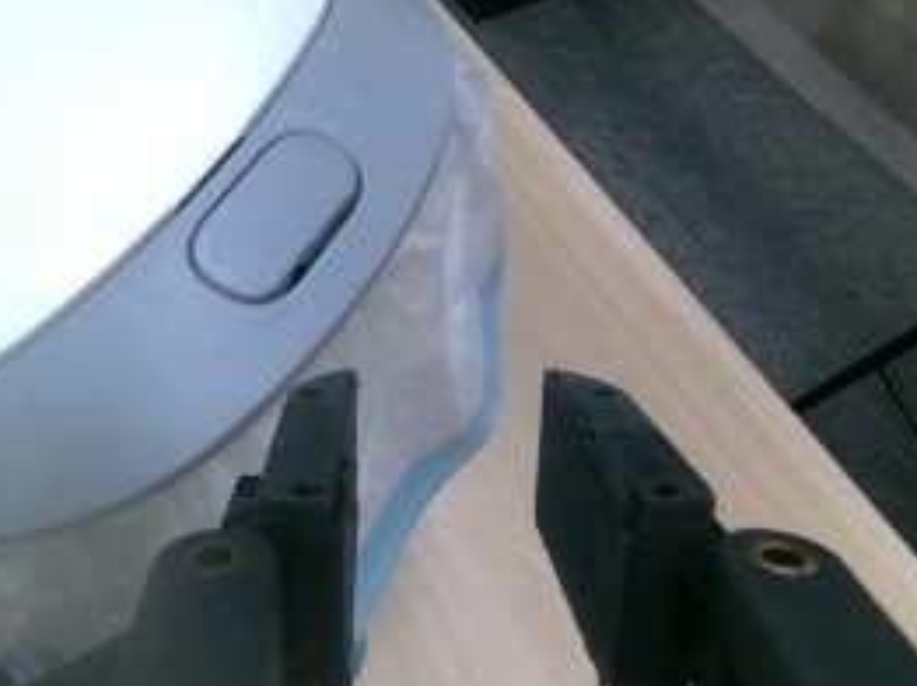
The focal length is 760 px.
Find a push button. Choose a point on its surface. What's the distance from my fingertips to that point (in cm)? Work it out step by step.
Where the fingertips would meet: at (443, 431), depth ≈ 11.2 cm
Push button: at (274, 215), depth ≈ 14.7 cm
Ahead = object depth - fingertip depth = 14.7 - 11.2 = 3.5 cm
Right of the fingertips ≈ -3.0 cm
Down from the fingertips ≈ -4.0 cm
Distance = √(ahead² + right² + down²) = √(3.5² + (-3.0)² + (-4.0)²) = 6.1 cm
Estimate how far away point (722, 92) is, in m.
1.423
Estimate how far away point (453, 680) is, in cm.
34.8
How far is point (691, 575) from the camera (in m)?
0.078
